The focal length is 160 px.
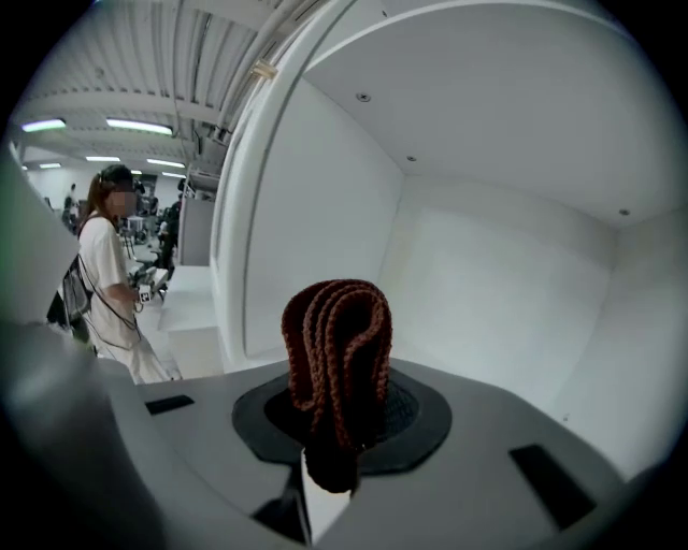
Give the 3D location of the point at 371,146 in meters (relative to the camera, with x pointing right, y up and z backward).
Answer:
(0.037, 0.179, -0.195)

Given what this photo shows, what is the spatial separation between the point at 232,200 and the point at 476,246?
0.315 m

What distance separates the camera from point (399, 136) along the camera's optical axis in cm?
18.5

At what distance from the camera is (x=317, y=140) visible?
0.145 m

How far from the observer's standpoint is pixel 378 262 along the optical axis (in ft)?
0.980

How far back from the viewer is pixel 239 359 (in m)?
0.155

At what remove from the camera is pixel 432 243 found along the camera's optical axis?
25.2 centimetres

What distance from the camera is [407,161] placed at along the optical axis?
23.4 cm

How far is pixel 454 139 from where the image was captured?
0.487 feet

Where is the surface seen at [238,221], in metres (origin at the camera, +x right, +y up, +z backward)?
(-0.096, 0.046, -0.127)

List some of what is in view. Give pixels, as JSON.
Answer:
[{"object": "person", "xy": [109, 269]}, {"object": "cloth", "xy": [335, 349]}]

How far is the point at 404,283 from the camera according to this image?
285mm

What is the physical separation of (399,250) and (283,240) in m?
0.209

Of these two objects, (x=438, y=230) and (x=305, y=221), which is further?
(x=438, y=230)

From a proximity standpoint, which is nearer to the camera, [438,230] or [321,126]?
[321,126]

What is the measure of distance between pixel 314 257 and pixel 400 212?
19.2 centimetres

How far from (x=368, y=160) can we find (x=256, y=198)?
161 millimetres

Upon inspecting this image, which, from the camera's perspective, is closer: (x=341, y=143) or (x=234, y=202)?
(x=234, y=202)
